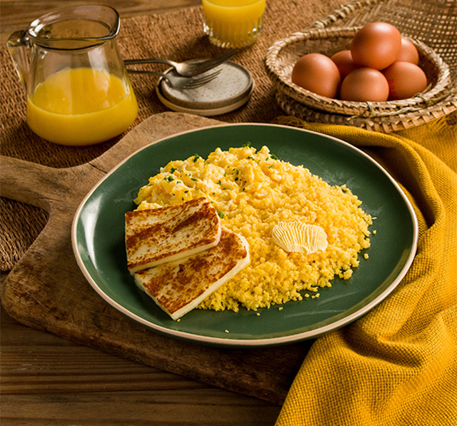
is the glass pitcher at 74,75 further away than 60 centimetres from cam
Yes
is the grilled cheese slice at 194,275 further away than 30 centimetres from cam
Yes
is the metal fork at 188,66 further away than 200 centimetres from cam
No
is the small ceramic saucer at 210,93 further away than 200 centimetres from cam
No
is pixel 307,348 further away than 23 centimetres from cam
Yes
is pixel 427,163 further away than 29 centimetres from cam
Yes
